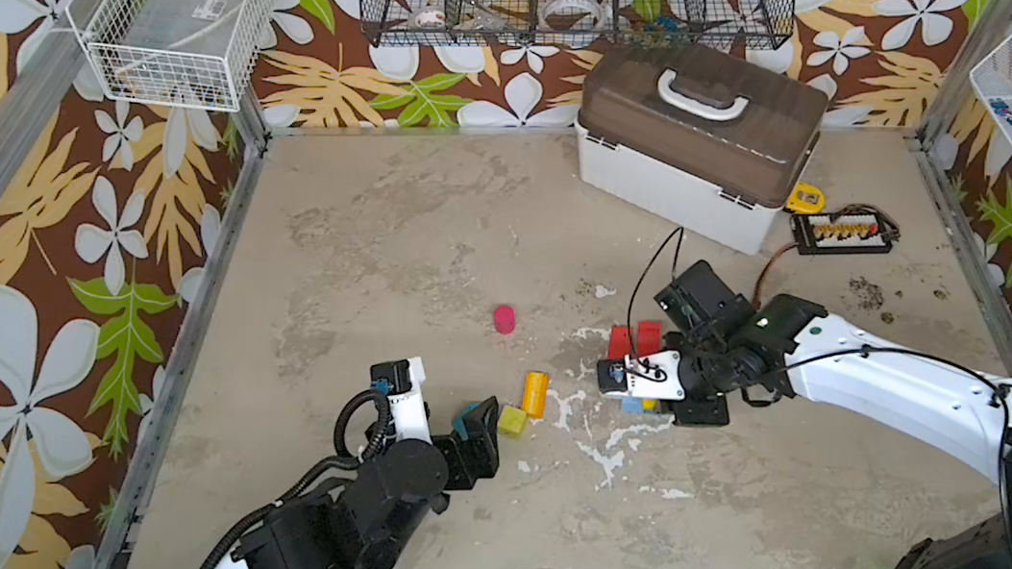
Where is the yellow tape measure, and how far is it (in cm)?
(804, 199), 111.2 cm
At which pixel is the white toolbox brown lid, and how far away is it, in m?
(700, 135), 0.959 m
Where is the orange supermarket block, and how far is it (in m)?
(537, 385), 0.926 m
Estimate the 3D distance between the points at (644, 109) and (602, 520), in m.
0.55
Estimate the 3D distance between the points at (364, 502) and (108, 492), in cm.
51.9
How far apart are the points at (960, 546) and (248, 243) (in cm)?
99.1
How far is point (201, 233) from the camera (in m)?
1.09
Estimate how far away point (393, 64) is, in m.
1.16
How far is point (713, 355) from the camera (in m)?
0.70
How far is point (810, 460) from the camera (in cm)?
87.6
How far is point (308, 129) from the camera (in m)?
1.26
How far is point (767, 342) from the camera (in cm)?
60.7
